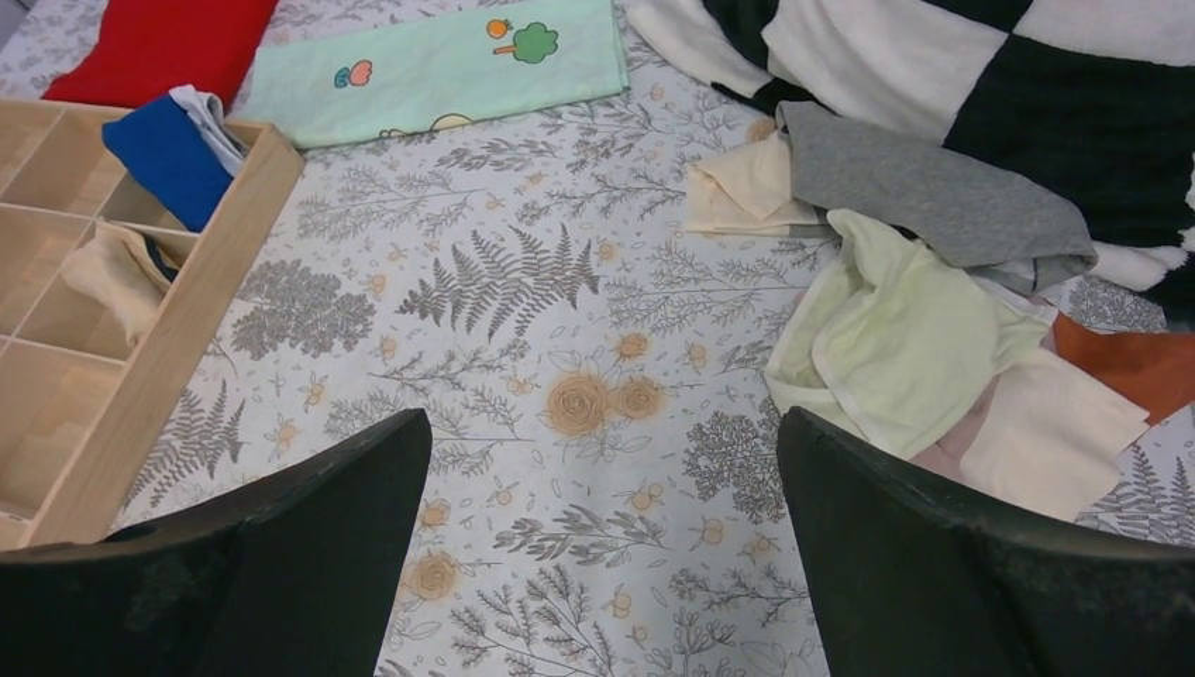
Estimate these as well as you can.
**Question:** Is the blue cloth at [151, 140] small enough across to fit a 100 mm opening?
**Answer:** yes

